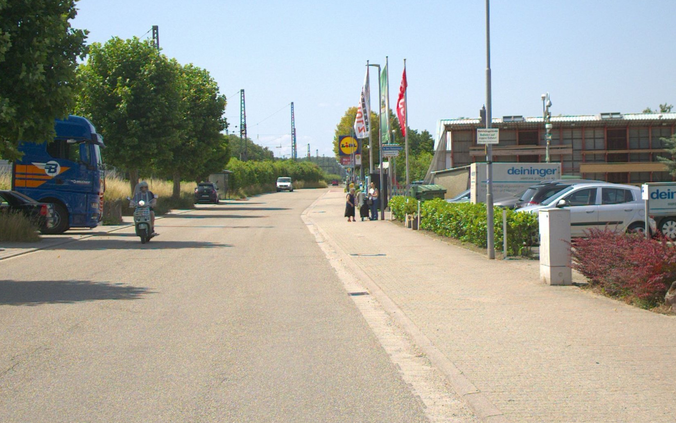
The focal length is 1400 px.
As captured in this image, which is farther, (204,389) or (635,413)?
(204,389)

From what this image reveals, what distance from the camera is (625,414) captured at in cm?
905

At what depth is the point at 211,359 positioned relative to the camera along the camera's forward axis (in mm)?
12199

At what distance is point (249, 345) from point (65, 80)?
25.0 metres

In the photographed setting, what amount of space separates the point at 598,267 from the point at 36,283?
8482 mm

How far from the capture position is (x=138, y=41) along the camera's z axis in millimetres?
72888

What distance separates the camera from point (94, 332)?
14.6 m

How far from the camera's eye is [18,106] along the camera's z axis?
35277 millimetres

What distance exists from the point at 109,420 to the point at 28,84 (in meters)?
28.8

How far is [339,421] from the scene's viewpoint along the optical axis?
9071 mm

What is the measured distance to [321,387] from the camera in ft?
34.7

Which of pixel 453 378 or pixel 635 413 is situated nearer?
pixel 635 413

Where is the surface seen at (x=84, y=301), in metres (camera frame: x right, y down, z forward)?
(-3.31, 1.16, 18.34)

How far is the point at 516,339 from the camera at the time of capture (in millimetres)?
13337

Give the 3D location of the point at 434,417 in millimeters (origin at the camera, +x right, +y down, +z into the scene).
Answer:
(633, 1344, 9225)

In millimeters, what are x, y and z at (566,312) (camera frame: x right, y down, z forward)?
(2636, 1162, 16184)

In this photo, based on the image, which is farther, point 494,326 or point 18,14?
point 18,14

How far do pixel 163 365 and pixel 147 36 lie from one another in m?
61.0

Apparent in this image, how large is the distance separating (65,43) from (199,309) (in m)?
21.5

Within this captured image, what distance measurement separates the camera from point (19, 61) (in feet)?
121

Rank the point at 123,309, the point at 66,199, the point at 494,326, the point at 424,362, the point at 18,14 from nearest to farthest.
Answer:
the point at 424,362
the point at 494,326
the point at 123,309
the point at 18,14
the point at 66,199

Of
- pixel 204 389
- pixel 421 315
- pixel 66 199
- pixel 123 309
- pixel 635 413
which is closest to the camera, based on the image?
pixel 635 413

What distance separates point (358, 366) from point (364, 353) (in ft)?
2.61
